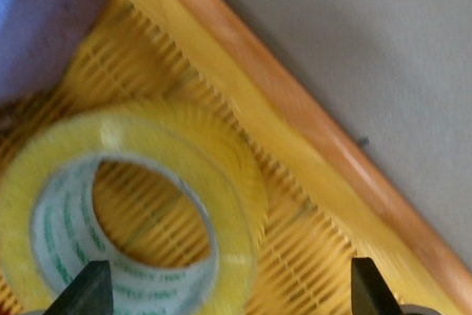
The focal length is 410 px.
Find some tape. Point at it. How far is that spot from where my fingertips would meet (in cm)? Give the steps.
Where the fingertips would meet: pixel (232, 264), depth ≈ 16.4 cm
Tape: pixel (174, 312), depth ≈ 17.4 cm
Ahead = object depth - fingertip depth = 17.4 - 16.4 = 1.0 cm
Right of the fingertips ≈ -2.6 cm
Down from the fingertips ≈ 2.4 cm
Distance = sqrt(ahead^2 + right^2 + down^2) = sqrt(1.0^2 + (-2.6)^2 + 2.4^2) = 3.7 cm
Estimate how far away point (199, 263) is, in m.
0.214
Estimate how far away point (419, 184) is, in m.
0.194
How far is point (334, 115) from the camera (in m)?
0.194
